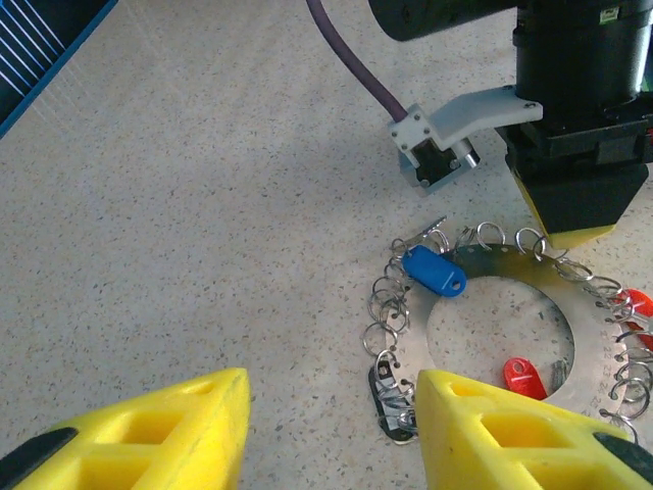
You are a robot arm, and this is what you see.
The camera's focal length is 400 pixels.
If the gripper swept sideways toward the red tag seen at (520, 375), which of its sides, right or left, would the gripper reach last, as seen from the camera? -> right
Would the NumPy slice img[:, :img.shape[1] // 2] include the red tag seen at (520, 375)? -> no
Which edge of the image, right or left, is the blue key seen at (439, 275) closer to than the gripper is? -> right
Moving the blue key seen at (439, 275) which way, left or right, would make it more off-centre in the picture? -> right
